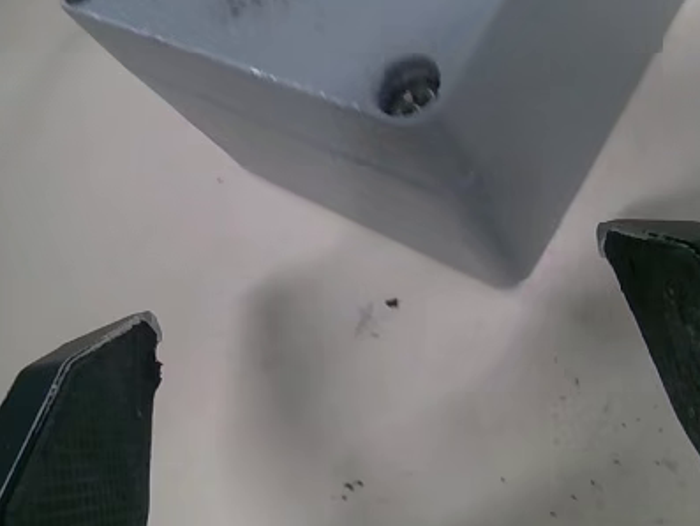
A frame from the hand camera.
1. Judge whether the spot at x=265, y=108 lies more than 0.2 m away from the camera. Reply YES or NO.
NO
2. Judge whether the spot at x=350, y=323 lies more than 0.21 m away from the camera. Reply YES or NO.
NO
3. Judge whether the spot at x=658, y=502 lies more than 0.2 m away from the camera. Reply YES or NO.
NO
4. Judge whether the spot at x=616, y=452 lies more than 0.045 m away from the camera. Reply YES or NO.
YES
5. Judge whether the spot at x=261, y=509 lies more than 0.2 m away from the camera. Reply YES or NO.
NO
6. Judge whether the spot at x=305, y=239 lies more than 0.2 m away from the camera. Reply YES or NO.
NO
